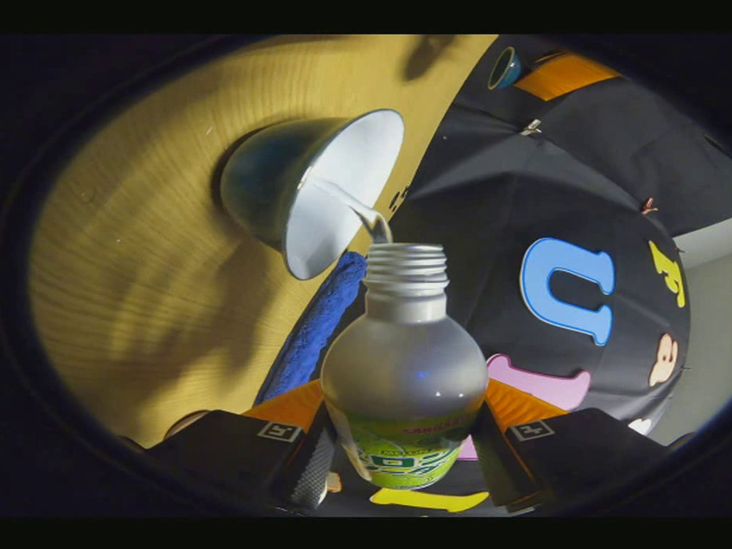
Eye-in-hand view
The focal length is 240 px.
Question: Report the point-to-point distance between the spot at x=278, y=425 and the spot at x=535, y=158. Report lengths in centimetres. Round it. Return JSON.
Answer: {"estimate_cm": 73}

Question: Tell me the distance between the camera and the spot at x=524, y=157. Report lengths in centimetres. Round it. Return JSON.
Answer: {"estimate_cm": 44}

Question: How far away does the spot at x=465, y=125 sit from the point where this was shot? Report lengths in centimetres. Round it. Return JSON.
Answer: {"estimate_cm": 49}

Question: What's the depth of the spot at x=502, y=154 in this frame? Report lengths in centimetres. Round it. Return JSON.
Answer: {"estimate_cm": 48}

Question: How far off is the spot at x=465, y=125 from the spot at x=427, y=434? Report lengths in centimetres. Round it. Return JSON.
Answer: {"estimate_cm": 74}

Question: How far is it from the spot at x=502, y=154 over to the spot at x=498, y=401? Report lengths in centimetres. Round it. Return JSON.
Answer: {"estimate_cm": 66}

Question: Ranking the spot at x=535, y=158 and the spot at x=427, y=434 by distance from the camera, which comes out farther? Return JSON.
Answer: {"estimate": "spot at x=535, y=158"}

